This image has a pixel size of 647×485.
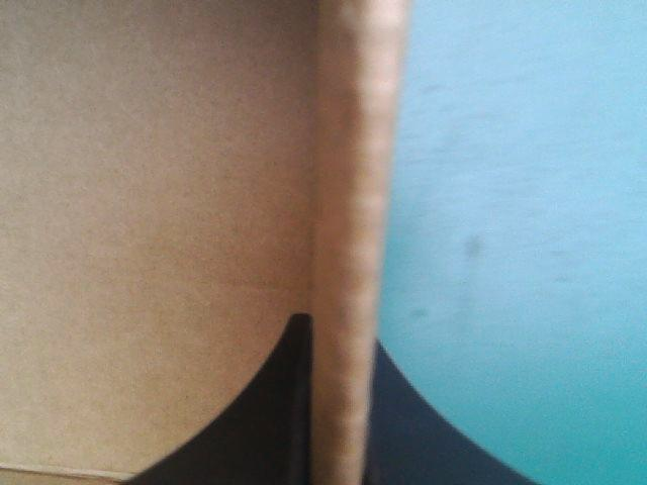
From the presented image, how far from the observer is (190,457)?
0.07 meters

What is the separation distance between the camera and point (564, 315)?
23.2 centimetres

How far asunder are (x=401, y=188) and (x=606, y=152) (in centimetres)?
9.0

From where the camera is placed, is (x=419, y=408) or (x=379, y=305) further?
(x=379, y=305)

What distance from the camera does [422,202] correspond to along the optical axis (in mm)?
226

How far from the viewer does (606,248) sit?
22.7cm

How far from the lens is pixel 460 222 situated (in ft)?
0.74

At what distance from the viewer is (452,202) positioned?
0.740ft

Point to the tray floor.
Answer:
[153,203]

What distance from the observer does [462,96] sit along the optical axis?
0.22m

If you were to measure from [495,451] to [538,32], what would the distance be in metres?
0.19

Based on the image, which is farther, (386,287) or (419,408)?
(386,287)

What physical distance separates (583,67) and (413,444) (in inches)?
7.92

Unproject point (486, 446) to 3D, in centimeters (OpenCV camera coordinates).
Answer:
(7.8, 10.8, 24.0)

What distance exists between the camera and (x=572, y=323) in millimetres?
232

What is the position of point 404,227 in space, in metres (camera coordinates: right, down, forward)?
(0.038, 0.004, 0.228)

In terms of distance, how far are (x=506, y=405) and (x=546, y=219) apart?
0.294 feet
